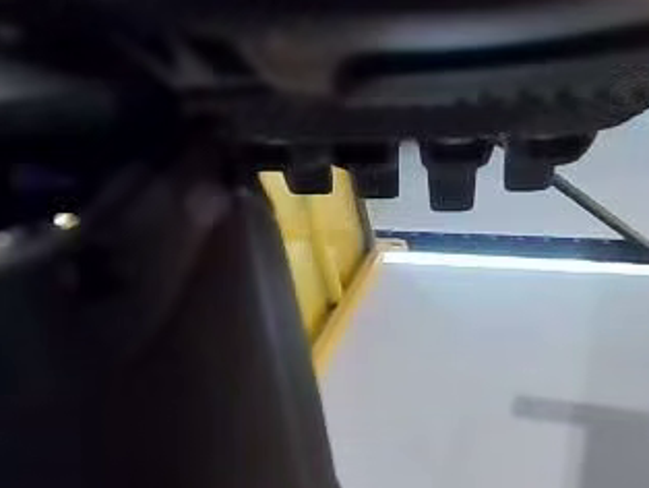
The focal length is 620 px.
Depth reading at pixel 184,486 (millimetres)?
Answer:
59 millimetres
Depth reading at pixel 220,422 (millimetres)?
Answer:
60 millimetres
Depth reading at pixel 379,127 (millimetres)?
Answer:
66 millimetres
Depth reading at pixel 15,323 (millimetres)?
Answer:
47 millimetres
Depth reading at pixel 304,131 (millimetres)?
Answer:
65 millimetres
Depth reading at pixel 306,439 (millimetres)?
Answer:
71 millimetres
